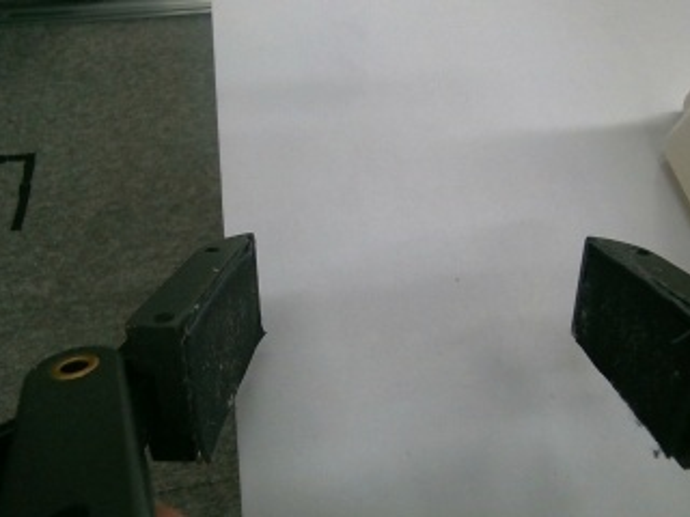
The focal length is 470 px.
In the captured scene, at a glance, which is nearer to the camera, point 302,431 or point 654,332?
point 654,332

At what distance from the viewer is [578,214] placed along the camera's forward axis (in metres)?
0.132

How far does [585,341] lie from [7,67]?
3.901 feet

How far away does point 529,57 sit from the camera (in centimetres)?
15.5

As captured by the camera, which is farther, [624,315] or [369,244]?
[369,244]

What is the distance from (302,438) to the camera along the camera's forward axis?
105 millimetres

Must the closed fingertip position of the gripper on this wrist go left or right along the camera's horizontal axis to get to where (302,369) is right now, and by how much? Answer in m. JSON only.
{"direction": "left", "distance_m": 0.025}

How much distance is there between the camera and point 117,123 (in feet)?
2.981

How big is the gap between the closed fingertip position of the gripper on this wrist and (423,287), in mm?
10

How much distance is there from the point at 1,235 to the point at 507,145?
92.1 centimetres

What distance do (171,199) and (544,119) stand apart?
31.45 inches

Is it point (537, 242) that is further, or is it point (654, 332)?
point (537, 242)

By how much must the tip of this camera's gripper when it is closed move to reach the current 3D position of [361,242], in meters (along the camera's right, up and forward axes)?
(-0.012, 0.011, 0.014)

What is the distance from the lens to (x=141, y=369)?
6.7cm

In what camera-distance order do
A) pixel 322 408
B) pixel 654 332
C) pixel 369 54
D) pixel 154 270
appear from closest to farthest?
pixel 654 332 < pixel 322 408 < pixel 369 54 < pixel 154 270

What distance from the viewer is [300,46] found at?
6.01 inches

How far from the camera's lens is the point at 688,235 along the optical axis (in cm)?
13.0

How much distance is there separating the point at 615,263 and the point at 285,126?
0.097 meters

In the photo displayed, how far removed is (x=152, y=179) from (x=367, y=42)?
797mm

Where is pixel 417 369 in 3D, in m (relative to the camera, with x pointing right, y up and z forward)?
(0.018, -0.027, 0.113)

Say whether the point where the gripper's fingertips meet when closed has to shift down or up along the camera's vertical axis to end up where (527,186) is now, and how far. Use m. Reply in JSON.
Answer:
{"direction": "up", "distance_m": 0.028}

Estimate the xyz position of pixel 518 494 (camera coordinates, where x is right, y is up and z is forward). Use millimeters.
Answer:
(32, -44, 85)

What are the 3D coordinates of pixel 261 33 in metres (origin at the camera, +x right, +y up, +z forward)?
(-0.027, 0.074, 0.154)

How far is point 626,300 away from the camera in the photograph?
0.077 meters

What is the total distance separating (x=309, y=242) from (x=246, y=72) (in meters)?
0.062

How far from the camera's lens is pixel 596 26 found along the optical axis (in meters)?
0.162

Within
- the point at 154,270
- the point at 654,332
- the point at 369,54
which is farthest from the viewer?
the point at 154,270
